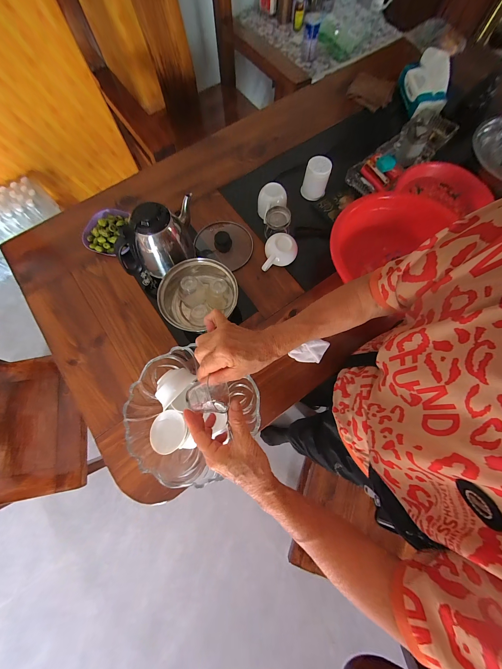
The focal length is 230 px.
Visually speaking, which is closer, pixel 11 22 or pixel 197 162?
pixel 197 162

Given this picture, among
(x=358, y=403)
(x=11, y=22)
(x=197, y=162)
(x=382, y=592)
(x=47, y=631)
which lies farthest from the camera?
(x=47, y=631)

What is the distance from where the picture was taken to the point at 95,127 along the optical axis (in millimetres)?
1143

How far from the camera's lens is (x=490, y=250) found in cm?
20.4

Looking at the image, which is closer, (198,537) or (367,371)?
(367,371)

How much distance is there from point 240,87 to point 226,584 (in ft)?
8.351

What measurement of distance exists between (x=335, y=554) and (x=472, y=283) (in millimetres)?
313

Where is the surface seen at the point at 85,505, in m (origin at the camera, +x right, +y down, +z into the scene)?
(-0.744, 0.770, 1.053)

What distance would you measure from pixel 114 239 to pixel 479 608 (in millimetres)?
795

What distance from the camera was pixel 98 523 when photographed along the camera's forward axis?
41.29 inches

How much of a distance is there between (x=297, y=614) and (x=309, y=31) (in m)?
2.433

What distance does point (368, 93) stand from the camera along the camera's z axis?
73.8 centimetres

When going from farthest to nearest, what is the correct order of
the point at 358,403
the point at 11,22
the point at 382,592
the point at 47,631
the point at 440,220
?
the point at 47,631
the point at 11,22
the point at 440,220
the point at 358,403
the point at 382,592

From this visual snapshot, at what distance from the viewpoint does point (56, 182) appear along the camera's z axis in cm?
123.9

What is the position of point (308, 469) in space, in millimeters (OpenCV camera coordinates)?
(239, 561, 971)

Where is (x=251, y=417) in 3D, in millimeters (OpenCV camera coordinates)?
(0, 156, 439)

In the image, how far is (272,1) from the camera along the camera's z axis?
993 millimetres

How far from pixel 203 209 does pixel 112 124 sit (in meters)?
1.074

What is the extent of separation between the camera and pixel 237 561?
3.373ft

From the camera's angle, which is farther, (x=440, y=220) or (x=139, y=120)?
(x=139, y=120)

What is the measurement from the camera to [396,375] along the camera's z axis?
290 millimetres

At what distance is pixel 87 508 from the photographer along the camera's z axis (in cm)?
105.2

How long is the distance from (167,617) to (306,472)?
79.6 centimetres
